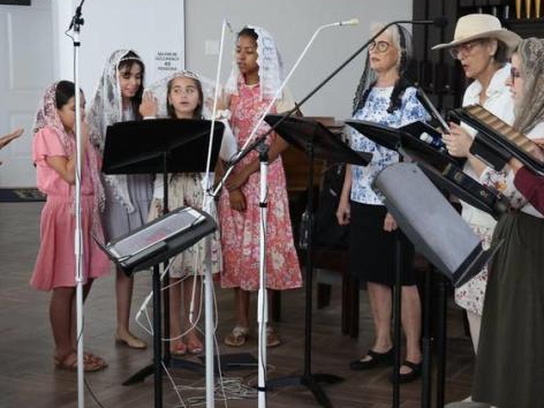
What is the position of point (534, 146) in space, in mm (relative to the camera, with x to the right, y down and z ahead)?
(572, -125, 2159)

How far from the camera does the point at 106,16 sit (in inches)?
345

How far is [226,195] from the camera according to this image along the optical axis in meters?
4.84

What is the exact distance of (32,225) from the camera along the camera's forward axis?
30.6 ft

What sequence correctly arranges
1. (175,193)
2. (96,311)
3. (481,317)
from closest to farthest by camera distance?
(481,317) → (175,193) → (96,311)

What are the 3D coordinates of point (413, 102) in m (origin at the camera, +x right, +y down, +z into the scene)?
(0.61, -0.44, 4.30)

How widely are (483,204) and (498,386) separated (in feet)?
3.37

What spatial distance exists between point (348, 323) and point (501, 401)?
2.22 metres

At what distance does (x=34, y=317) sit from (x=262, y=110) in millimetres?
1962

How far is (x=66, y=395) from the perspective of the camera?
4341mm

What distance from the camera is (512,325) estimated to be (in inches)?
122

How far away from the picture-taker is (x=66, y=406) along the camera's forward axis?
13.8ft

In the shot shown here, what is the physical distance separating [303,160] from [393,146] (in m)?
3.87

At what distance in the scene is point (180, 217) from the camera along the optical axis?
288 centimetres

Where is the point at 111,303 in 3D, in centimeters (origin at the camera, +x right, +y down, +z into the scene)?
(-97, 61, 613)

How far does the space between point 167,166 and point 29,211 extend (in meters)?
6.73

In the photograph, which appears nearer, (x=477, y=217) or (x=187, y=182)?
(x=477, y=217)

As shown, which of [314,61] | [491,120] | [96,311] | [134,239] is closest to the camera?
[491,120]

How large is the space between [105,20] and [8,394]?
5.01 m

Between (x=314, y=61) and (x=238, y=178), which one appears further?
(x=314, y=61)

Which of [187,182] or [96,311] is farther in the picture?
[96,311]

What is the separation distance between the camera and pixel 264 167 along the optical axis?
2706 mm

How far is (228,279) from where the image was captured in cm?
504
